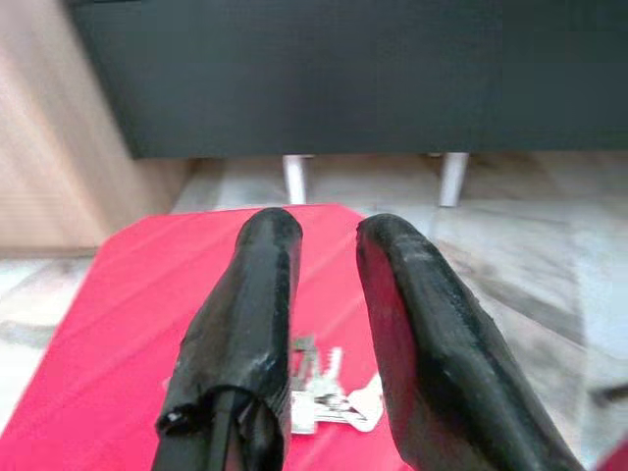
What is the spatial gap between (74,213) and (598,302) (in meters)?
1.093

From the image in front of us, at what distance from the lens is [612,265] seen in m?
0.857

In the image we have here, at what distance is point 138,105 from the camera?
0.836 metres

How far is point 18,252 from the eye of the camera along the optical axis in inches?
37.28

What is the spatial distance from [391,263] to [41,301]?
1.049 meters

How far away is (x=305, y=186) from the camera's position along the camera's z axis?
3.507 ft

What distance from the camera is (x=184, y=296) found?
0.324m

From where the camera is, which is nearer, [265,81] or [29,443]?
[29,443]

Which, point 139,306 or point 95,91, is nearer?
point 139,306

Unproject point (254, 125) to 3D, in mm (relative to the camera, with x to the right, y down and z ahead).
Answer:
(-128, -227, 853)

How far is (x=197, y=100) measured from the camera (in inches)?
32.50

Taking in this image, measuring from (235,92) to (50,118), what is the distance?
0.336 m

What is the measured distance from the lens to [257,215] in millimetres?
86

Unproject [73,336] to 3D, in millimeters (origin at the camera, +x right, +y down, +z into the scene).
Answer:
(-184, 81, 302)

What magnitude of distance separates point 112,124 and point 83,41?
0.536ft

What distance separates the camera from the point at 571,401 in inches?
25.98

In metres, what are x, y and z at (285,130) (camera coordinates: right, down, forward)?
(-0.063, -0.218, 0.857)

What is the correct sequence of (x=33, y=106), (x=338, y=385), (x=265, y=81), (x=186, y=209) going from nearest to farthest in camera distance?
1. (x=338, y=385)
2. (x=33, y=106)
3. (x=265, y=81)
4. (x=186, y=209)

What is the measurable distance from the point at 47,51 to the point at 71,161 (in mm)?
189

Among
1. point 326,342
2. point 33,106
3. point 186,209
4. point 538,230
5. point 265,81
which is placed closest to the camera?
point 326,342

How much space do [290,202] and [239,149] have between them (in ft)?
0.824

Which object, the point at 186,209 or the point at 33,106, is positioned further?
the point at 186,209

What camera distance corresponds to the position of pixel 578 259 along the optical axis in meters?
0.876
